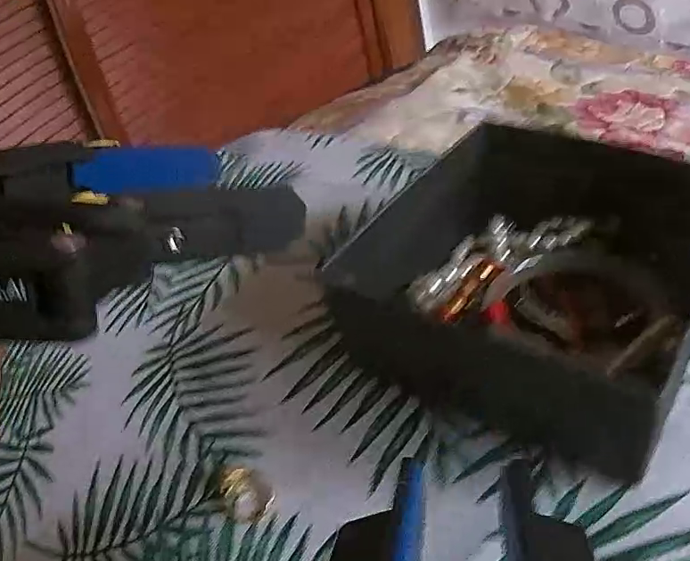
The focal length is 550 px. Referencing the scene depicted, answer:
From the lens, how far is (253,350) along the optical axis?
0.264m

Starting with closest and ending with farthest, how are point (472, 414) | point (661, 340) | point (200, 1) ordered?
point (661, 340), point (472, 414), point (200, 1)

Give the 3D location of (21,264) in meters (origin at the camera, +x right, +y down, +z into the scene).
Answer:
(-0.065, -0.005, 0.096)

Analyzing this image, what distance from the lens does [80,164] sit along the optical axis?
0.182 metres

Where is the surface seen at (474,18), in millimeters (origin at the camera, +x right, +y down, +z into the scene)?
(474, -1081, 2019)

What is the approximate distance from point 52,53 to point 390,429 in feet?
2.868

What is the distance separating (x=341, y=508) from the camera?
0.611 feet

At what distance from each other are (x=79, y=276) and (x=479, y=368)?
12.1 cm

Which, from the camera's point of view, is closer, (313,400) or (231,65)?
(313,400)

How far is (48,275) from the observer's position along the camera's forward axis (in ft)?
0.314

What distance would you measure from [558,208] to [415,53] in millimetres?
2182

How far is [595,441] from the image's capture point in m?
0.152

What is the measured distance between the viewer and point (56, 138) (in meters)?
0.821

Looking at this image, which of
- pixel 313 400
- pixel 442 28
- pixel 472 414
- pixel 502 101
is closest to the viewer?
pixel 472 414

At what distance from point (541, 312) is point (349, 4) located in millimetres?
1187

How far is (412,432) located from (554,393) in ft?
0.224

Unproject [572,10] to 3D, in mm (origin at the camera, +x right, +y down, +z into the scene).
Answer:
(777, -1027, 1731)

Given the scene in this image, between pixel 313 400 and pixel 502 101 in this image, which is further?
pixel 502 101

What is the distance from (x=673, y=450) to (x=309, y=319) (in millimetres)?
174

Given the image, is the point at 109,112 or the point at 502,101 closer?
the point at 109,112

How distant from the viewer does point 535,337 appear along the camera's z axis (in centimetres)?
20.3

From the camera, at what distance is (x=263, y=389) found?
24.2cm

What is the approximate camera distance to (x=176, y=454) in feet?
0.750
